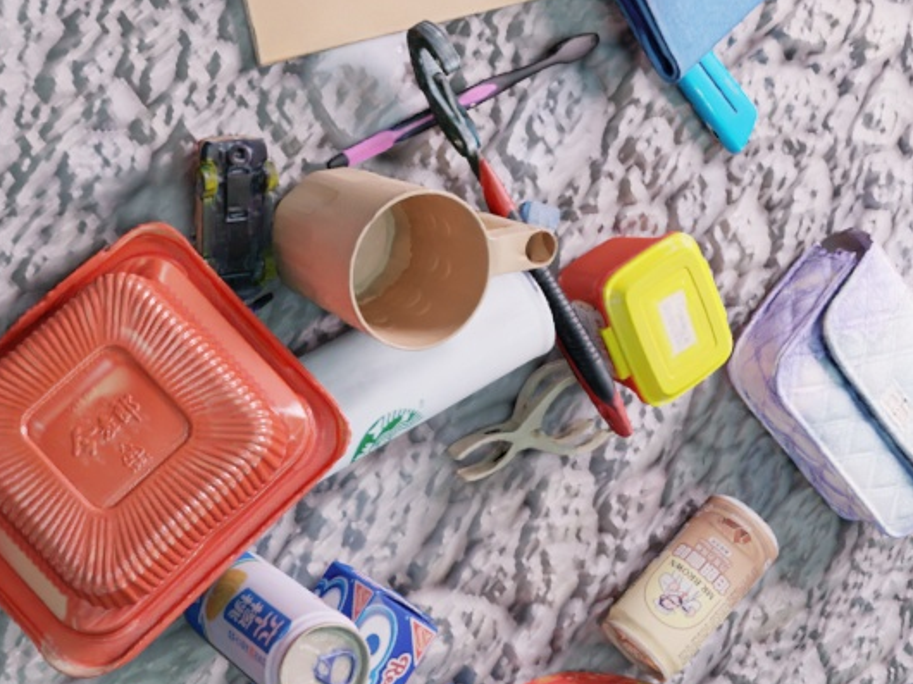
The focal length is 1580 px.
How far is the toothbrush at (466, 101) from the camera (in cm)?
91.9
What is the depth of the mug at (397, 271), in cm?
85.3
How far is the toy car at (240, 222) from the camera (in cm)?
83.8
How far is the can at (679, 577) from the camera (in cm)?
101.7
